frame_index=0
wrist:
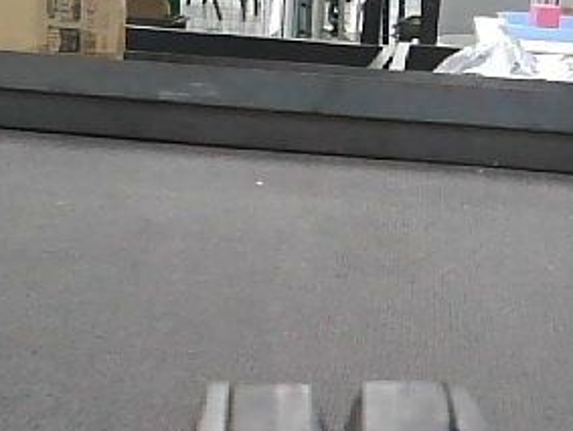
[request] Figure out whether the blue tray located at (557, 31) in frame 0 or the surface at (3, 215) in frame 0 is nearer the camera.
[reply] The surface at (3, 215) in frame 0.
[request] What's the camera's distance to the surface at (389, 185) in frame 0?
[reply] Approximately 853 millimeters.
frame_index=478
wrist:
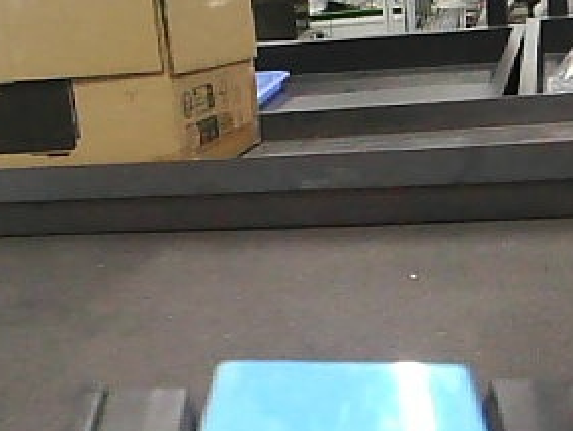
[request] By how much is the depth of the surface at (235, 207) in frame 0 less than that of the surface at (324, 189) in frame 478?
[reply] 167 millimeters.
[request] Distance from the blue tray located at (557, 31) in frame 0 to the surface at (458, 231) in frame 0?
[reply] Approximately 1498 millimeters.
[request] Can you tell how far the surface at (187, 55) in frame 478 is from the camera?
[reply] Approximately 1014 millimeters.
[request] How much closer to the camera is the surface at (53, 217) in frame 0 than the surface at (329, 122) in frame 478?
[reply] 465 millimeters.
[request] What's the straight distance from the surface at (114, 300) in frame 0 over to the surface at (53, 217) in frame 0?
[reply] Approximately 165 millimeters.
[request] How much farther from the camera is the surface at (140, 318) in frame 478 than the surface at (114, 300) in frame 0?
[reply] 249 millimeters.
